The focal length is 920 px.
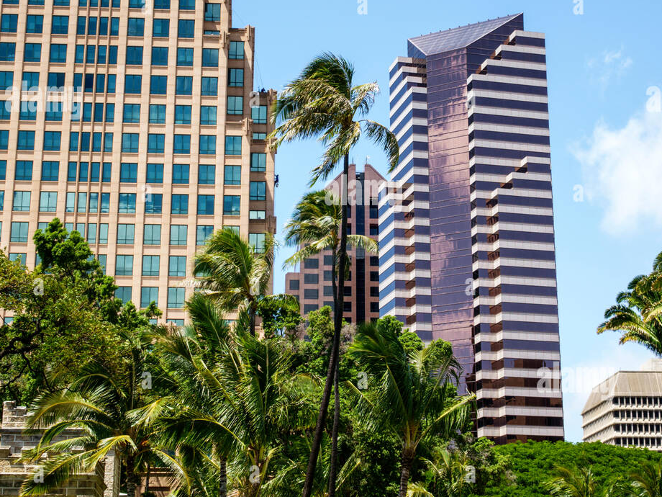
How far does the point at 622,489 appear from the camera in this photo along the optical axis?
4838 cm

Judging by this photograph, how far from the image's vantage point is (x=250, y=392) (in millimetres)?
30587

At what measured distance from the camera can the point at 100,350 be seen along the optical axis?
36.4 meters

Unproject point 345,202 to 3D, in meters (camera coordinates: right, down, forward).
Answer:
(0.45, -1.47, 29.51)

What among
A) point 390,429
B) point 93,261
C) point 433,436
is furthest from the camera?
point 93,261

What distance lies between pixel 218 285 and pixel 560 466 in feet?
79.9

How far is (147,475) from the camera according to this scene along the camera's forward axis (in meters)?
36.9

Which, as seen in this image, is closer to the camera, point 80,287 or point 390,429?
point 390,429

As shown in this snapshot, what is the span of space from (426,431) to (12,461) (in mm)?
13680

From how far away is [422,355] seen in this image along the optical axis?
33313mm

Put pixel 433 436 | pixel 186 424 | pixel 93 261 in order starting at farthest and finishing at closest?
pixel 93 261 → pixel 433 436 → pixel 186 424

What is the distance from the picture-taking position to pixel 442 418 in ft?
107

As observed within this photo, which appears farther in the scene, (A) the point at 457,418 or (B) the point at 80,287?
(B) the point at 80,287

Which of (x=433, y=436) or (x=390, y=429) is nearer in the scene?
(x=390, y=429)

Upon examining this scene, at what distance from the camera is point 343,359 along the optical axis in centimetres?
4705

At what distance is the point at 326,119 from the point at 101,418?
13.0 m

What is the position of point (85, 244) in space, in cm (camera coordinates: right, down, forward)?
(-1463, -25, 5556)

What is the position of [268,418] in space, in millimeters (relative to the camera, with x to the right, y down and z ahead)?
(-2070, 5673, 30932)

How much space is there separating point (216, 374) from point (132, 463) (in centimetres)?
443

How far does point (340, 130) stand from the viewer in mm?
30255

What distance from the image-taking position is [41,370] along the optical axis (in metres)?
37.8

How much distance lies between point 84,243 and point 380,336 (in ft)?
99.1

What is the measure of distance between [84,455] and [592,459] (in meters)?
43.0
